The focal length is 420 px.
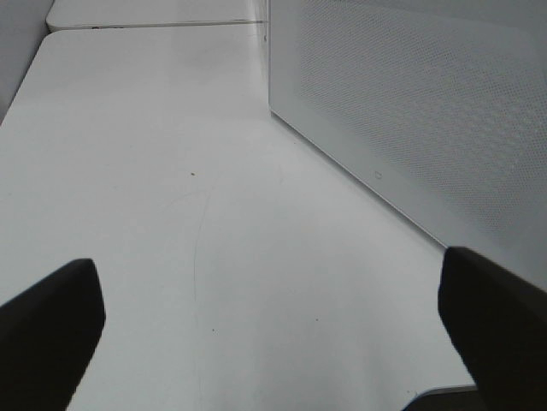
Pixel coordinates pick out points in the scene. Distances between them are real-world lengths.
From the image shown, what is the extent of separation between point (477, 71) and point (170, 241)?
0.306m

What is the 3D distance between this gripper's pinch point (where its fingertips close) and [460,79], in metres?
0.254

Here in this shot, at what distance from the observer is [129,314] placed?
0.373 m

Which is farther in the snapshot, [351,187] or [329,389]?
[351,187]

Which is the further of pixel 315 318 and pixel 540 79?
pixel 315 318

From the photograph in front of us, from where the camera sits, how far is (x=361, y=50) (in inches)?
14.49

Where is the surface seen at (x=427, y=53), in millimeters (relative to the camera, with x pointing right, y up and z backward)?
(116, 99, -317)

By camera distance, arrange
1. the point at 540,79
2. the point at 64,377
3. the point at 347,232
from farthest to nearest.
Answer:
the point at 347,232 > the point at 540,79 > the point at 64,377

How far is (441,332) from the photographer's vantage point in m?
0.360

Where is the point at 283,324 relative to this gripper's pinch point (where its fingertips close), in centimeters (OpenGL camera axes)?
(1.0, -8.7, -24.4)

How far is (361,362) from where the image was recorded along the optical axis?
1.130 ft

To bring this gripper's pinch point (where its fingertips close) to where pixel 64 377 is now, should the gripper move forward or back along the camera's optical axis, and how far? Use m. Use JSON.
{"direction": "back", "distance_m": 0.020}

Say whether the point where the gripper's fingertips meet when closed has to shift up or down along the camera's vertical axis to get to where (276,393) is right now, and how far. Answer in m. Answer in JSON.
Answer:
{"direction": "down", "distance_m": 0.129}

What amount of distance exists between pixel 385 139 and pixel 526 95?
136 mm

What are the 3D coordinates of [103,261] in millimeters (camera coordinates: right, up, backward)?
(-162, -72, -408)

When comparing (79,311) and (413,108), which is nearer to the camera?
(79,311)

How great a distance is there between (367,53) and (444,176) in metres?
0.124

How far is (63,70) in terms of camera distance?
0.612m

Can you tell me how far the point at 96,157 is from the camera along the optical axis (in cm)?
49.8

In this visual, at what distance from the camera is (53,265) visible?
0.407 meters

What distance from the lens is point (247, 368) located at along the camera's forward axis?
1.124ft

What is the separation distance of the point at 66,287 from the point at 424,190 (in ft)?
1.138

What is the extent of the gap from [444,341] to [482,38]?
238 mm

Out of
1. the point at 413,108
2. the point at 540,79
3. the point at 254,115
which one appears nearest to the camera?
the point at 540,79

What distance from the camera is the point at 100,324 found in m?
0.120

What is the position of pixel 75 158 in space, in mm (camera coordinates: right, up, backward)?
(-230, 33, -498)

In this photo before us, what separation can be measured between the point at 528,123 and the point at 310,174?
23.4 centimetres
